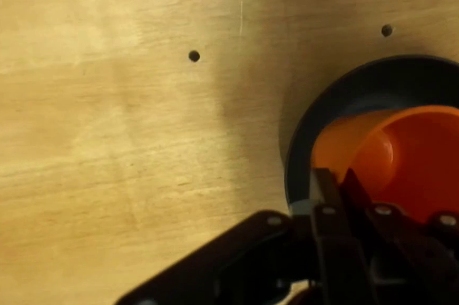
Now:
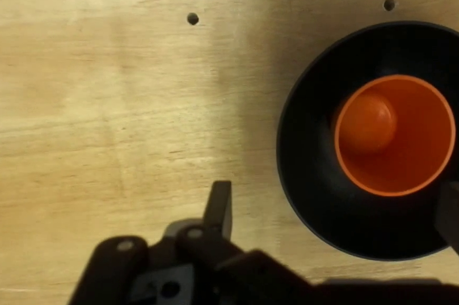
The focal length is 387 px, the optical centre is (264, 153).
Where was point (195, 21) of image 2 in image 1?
[196, 58]
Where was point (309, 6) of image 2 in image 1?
[307, 36]
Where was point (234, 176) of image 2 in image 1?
[244, 203]
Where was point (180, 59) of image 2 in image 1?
[184, 94]
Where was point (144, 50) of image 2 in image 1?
[147, 88]
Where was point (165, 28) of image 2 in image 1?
[167, 65]
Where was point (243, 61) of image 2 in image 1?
[246, 93]
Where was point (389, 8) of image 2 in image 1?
[386, 34]
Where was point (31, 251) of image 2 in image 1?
[48, 287]
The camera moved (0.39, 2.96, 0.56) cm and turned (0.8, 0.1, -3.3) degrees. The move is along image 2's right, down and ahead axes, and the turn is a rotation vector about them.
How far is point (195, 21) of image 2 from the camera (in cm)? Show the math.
Match in image 1: (196, 58)
Lens distortion: small
Without the rotation = (196, 58) rotated by (-0.8, -0.1, 3.3) degrees = (201, 60)
Shift in y = 60 − 21 = 39 px
Pixels from centre = 60 − 153 = -93 px
Depth = (focal length × move down − pixels from centre × move ahead) ÷ shift = (387 × 2.96 − (-93) × 0.56) ÷ 39 = (1145.52 − (-52.08)) ÷ 39 = 1197.6 ÷ 39 = 30.7 cm
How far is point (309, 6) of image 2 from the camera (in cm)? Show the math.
Match in image 1: (307, 36)
Lens distortion: small
Without the rotation = (307, 36) rotated by (-0.8, -0.1, 3.3) degrees = (313, 45)
Shift in y = 45 − 6 = 39 px
Pixels from centre = 45 − 153 = -108 px
Depth = (focal length × move down − pixels from centre × move ahead) ÷ shift = (387 × 2.96 − (-108) × 0.56) ÷ 39 = (1145.52 − (-60.48)) ÷ 39 = 1206 ÷ 39 = 30.9 cm
